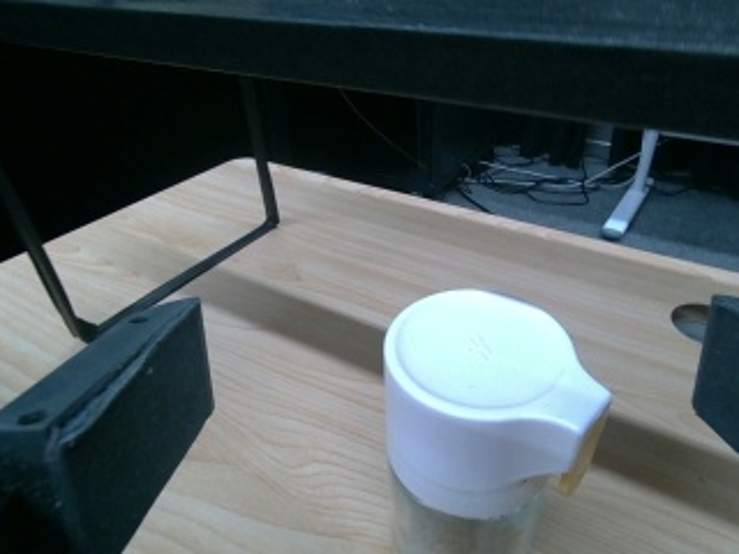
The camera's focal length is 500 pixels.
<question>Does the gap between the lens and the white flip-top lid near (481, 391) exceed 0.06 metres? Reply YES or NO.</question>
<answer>YES.</answer>
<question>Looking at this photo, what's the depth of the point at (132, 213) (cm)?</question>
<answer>52.9 centimetres.</answer>
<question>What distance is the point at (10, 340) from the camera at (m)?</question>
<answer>0.367 metres.</answer>
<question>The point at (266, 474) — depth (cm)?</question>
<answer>26.6 centimetres.</answer>
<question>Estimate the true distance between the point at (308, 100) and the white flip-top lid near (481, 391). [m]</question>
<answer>1.946 metres.</answer>
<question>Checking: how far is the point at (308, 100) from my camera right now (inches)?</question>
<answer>76.1 inches.</answer>
